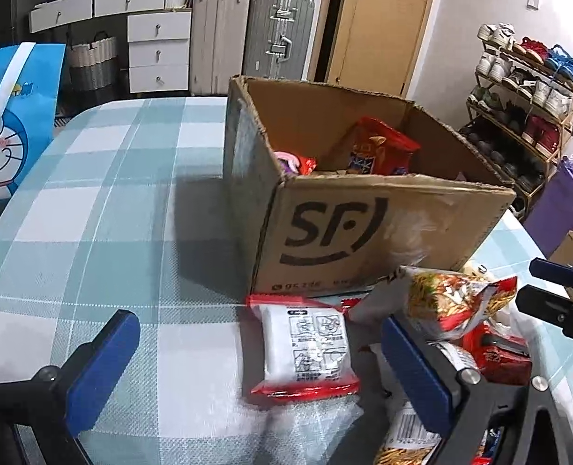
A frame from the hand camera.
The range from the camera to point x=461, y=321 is 6.0in.
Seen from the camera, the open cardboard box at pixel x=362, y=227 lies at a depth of 7.5in.
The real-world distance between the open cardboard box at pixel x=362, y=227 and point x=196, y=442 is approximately 7.4in.
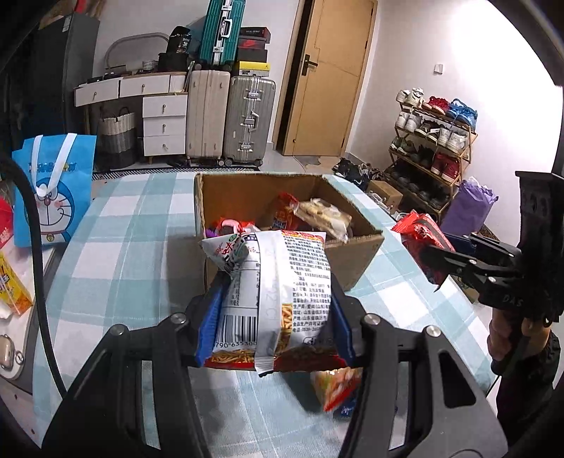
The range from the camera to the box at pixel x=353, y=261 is 11.9in.
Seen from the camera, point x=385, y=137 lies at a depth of 94.1in.
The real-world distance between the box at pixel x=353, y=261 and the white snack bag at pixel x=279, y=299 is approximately 9.5in.
